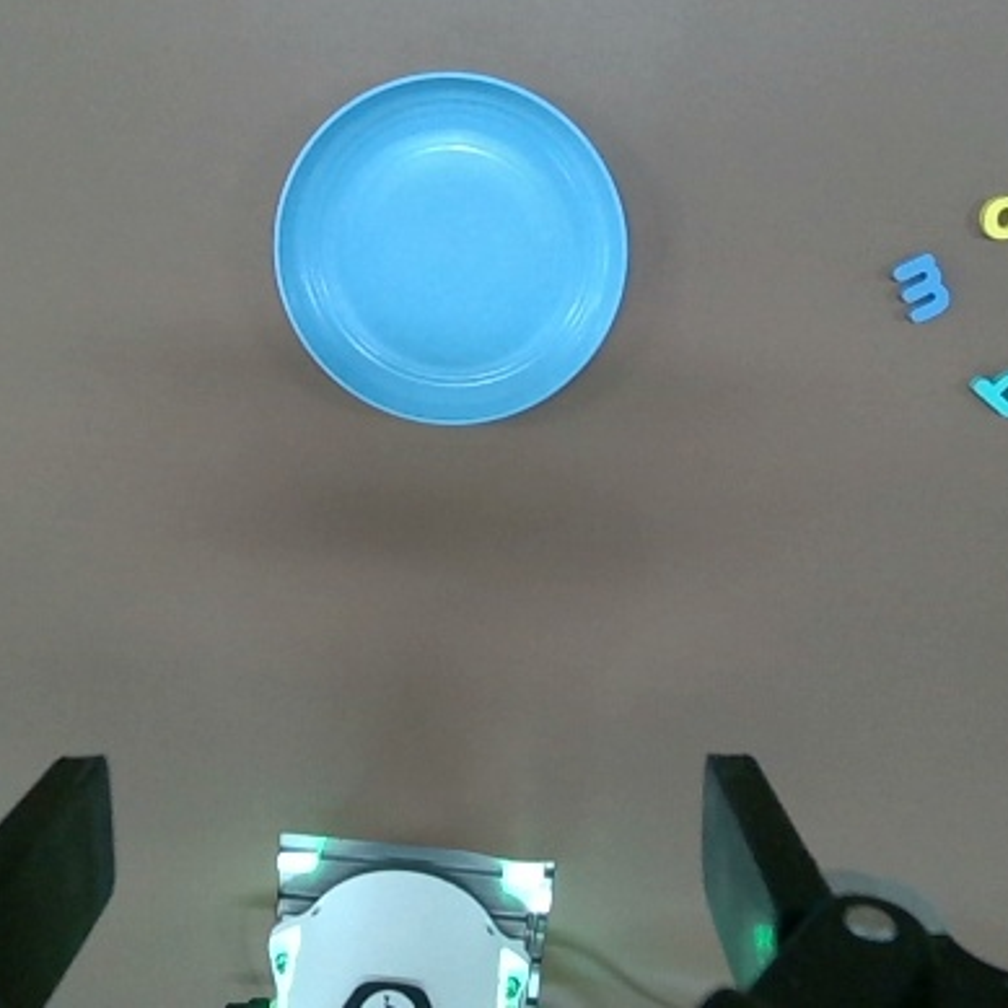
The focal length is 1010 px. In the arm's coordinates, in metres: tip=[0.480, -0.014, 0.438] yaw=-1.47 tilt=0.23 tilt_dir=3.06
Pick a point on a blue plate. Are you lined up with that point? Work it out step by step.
Blue plate: at (452, 231)
Spot straight below the gripper: (487, 270)
Error right in the image ≈ -0.020 m
Error up in the image ≈ 0.022 m
Image right, in the arm's axes = (cos(yaw), sin(yaw)) = (cos(-1.47), sin(-1.47)) = (0.101, -0.995)
Image up, in the arm's axes = (-sin(yaw), cos(yaw)) = (0.995, 0.101)
Move = error right * image right + error up * image up = -0.020 * (0.101, -0.995) + 0.022 * (0.995, 0.101) = (0.020, 0.022) m
New position = tip + move = (0.480, -0.014) + (0.020, 0.022) = (0.500, 0.008) m
Distance to move = sqrt(0.020^2 + 0.022^2) = 0.030 m
Lined up (within 0.02 m)? 0.030 >= 0.02, so no
